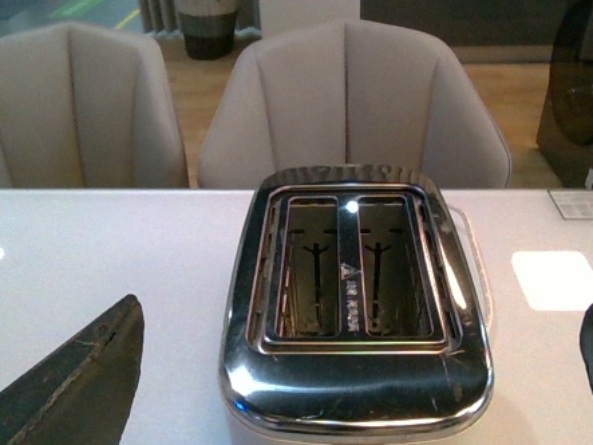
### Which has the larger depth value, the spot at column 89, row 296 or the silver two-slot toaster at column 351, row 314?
The spot at column 89, row 296.

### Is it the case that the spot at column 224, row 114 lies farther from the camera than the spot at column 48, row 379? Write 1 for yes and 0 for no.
1

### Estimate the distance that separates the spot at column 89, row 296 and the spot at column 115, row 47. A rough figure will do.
~0.50 meters.

